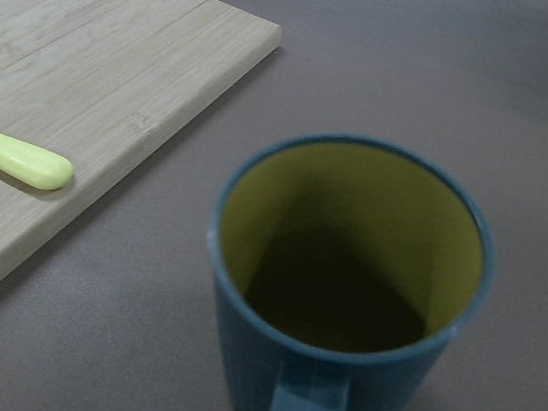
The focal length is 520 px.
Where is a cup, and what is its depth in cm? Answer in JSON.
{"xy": [351, 250], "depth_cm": 19.6}
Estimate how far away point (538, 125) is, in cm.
34.6
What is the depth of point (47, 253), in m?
0.251
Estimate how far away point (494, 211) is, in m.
0.291
